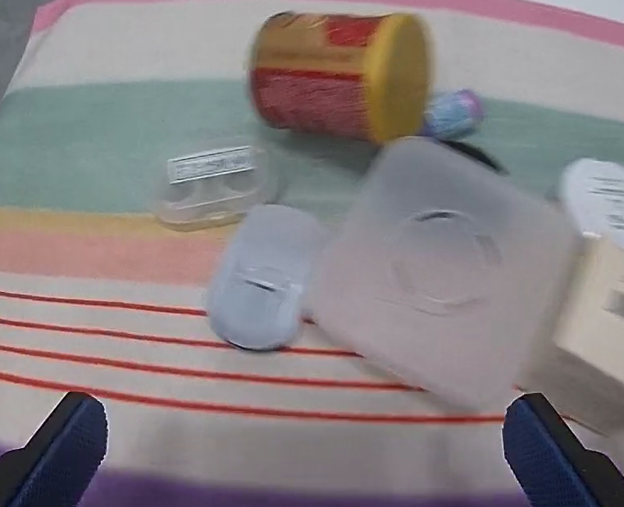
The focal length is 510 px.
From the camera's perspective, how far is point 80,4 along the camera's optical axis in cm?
29.1

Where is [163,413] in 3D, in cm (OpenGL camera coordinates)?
(-5.4, -5.8, -17.1)

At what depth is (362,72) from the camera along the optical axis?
0.562 feet

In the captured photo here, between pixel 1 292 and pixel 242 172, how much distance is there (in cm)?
12.0

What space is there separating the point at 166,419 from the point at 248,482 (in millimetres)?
38

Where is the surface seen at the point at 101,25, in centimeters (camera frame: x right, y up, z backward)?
(-13.4, 14.6, -27.7)

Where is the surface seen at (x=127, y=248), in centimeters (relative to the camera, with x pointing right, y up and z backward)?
(-7.8, 0.2, -20.3)

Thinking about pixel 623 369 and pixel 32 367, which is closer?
pixel 623 369

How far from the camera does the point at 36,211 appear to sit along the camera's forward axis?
0.21 m

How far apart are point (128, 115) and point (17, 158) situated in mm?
64

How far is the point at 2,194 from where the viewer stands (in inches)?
8.48

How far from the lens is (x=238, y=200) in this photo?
0.20m

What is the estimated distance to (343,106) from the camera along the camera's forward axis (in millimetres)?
183

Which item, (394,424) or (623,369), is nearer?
(623,369)

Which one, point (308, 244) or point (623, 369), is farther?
point (308, 244)

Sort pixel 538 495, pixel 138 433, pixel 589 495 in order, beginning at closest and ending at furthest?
1. pixel 589 495
2. pixel 538 495
3. pixel 138 433

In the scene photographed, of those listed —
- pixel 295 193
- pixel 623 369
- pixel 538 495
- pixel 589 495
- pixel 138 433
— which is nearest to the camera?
pixel 589 495

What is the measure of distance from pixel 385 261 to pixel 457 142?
8.3 cm

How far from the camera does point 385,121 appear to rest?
0.18m

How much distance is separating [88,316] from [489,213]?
158mm

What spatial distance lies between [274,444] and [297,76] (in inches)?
5.40

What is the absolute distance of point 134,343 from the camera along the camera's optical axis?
0.18 metres

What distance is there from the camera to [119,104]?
0.24 m
